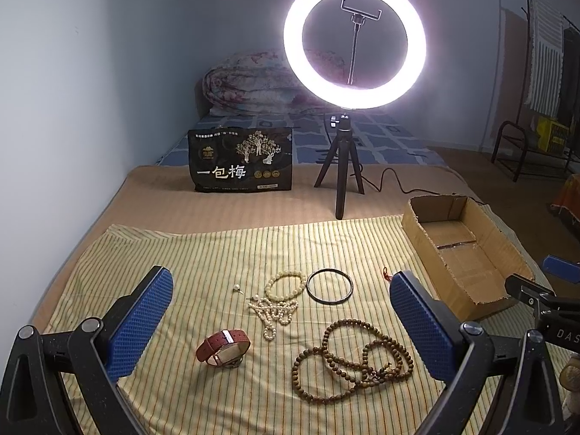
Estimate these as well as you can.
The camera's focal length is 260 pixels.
Trimming the image upward from its lower edge, which of the tripod at pixel (343, 181) or the red watch at pixel (223, 347) is the first to be trimmed off? -> The red watch
On a crowded shelf, which would be easier to squeeze into a gap, the black printed bag at pixel (240, 160) or the red watch at pixel (223, 347)? -> The red watch
Is `depth(the tripod at pixel (343, 181)) - depth(the red watch at pixel (223, 347))` negative or positive? -> Positive
At a constant speed, which of the red watch at pixel (223, 347) or the tripod at pixel (343, 181) would the camera reach sooner if heading straight for it? -> The red watch
